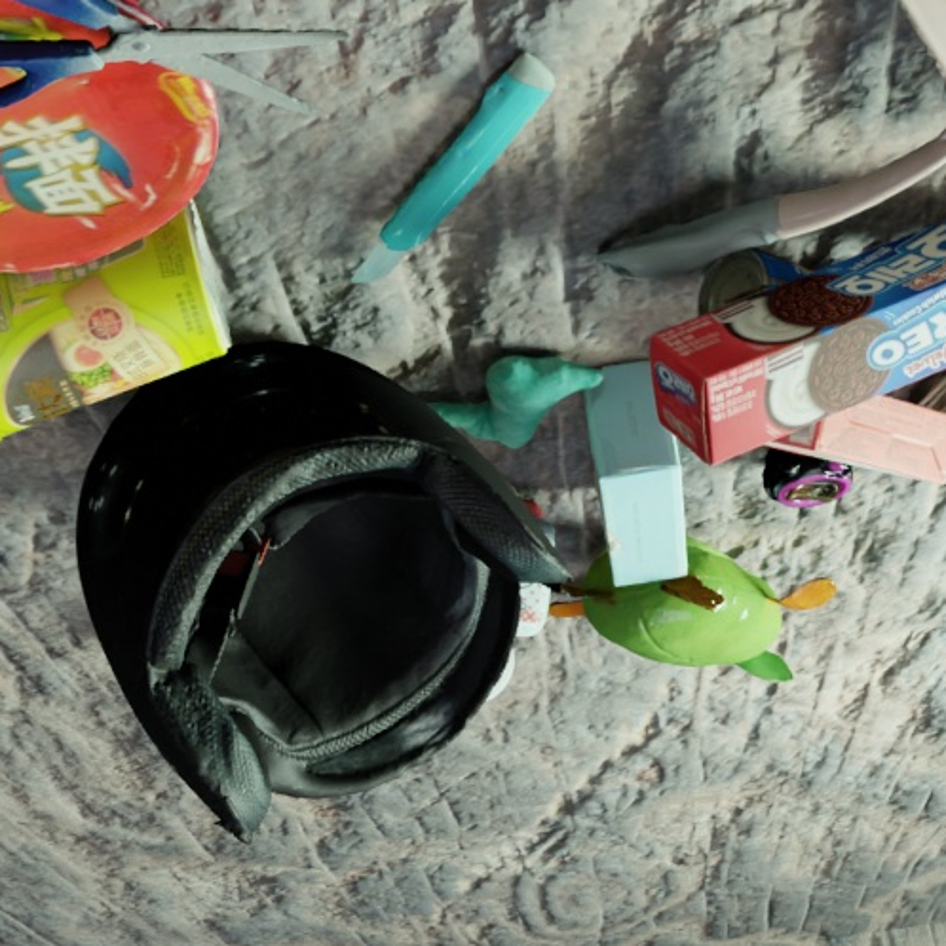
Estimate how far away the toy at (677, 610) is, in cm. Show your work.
Opposite edges: (550, 604), (792, 677)
True size across the view ~ 18.4 cm
Size in the image = sqrt((792 - 550)**2 + (677 - 604)**2) = 253 px
Focal length ~ 1740 px
Distance = focal length * true size / size in the image = 1740 * 18.4 / 253 = 126.5 cm
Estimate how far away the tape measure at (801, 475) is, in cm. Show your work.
Opposite edges: (762, 469), (849, 487)
True size across the view ~ 5.9 cm
Size in the image = sqrt((849 - 762)**2 + (487 - 469)**2) = 89 px
Distance = focal length * true size / size in the image = 1740 * 5.9 / 89 = 115.3 cm
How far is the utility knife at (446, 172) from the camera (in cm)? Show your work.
Opposite edges: (542, 62), (365, 283)
True size across the view ~ 13.7 cm
Size in the image = sqrt((542 - 365)**2 + (283 - 62)**2) = 283 px
Distance = focal length * true size / size in the image = 1740 * 13.7 / 283 = 84.2 cm
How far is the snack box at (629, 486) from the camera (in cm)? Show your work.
Opposite edges: (619, 363), (658, 582)
True size across the view ~ 14.0 cm
Size in the image = sqrt((658 - 619)**2 + (582 - 363)**2) = 222 px
Distance = focal length * true size / size in the image = 1740 * 14.0 / 222 = 109.7 cm
